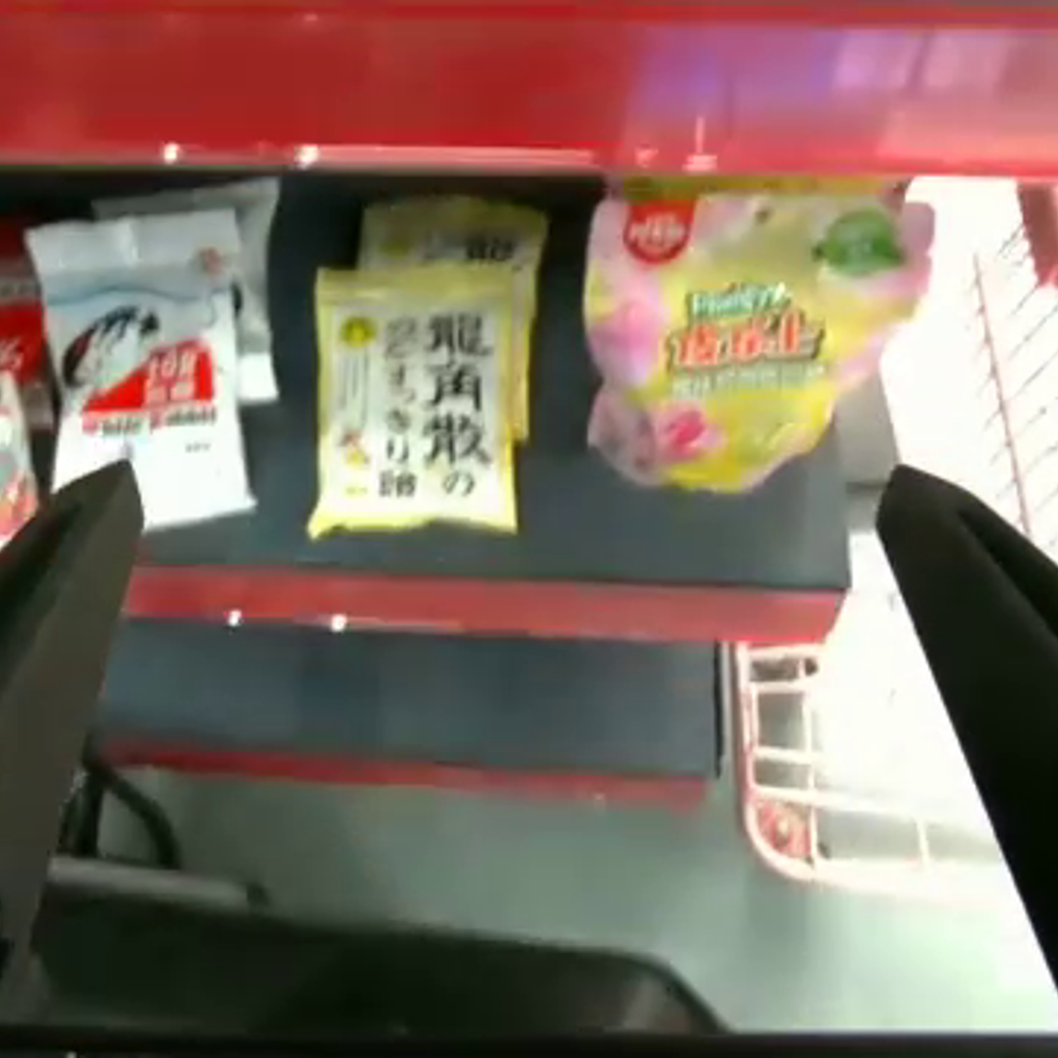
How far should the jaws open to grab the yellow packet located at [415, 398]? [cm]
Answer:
around 12 cm
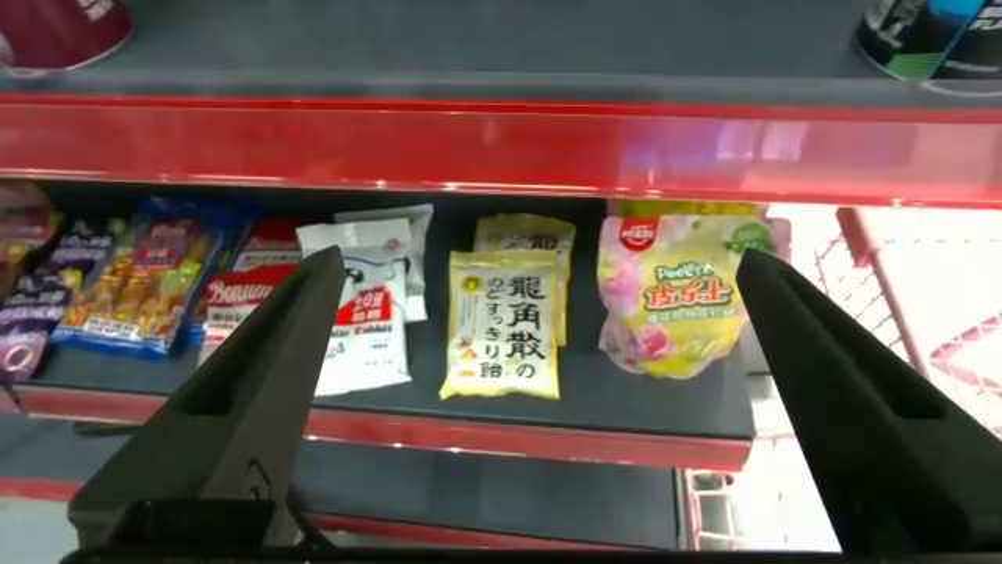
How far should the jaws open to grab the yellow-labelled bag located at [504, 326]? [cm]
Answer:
around 12 cm
